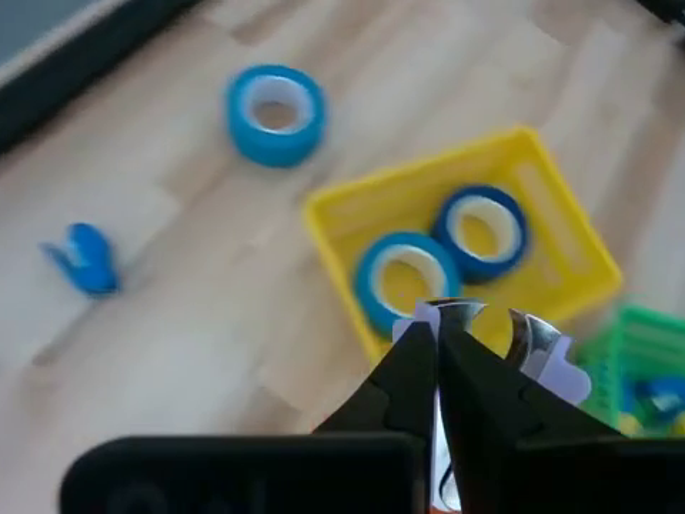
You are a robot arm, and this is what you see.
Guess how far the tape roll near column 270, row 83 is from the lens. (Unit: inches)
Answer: 11.3
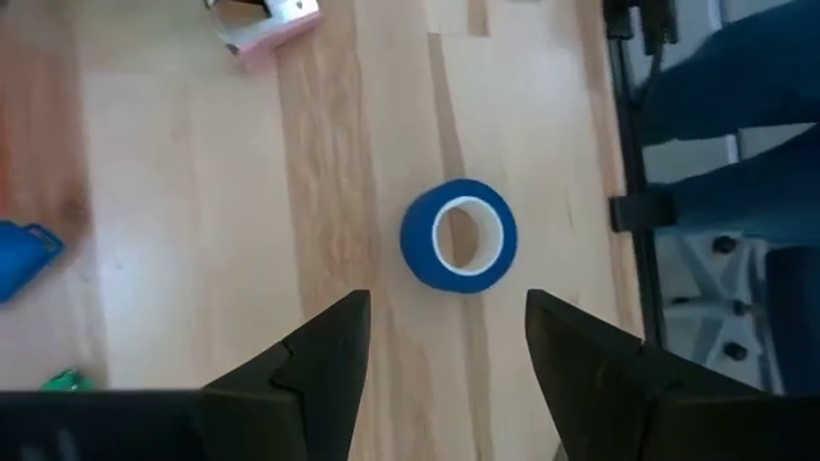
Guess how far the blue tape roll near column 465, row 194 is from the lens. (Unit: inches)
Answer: 8.9
